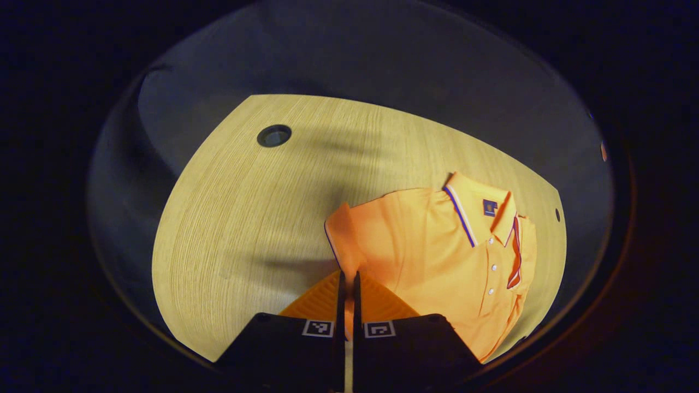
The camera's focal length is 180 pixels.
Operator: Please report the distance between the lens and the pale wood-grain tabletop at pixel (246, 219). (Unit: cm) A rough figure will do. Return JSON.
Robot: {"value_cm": 19}
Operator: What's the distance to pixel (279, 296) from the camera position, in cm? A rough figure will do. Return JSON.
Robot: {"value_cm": 16}
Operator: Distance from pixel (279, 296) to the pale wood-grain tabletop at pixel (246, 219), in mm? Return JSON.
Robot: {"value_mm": 114}
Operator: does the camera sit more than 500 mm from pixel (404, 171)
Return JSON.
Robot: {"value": false}
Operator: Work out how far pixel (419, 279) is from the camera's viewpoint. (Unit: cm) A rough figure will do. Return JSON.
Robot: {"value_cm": 16}
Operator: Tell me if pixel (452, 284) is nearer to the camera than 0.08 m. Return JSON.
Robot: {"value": false}
